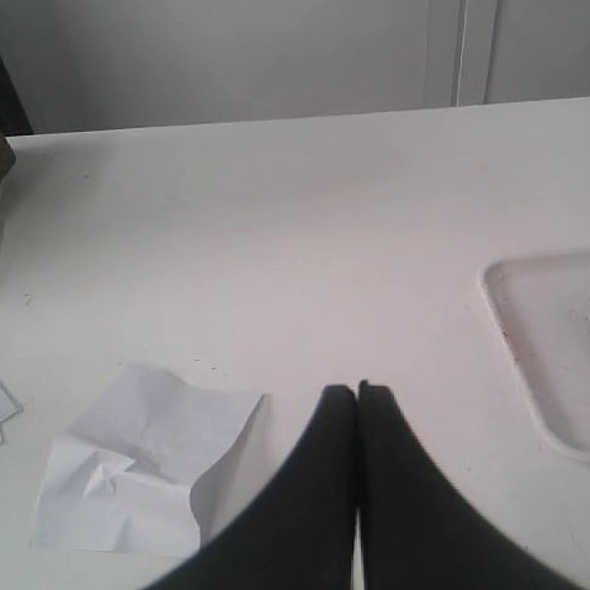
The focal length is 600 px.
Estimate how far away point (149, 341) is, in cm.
48.0
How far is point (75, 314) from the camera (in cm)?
50.7
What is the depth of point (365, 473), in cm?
8.7
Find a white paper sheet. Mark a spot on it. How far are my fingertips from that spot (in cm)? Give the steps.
Where the fingertips would meet: at (357, 428), depth ≈ 12.0 cm
White paper sheet: at (125, 467), depth ≈ 37.2 cm
Ahead = object depth - fingertip depth = 37.2 - 12.0 = 25.2 cm
Right of the fingertips ≈ -13.8 cm
Down from the fingertips ≈ 9.0 cm
Distance = √(ahead² + right² + down²) = √(25.2² + (-13.8)² + 9.0²) = 30.1 cm
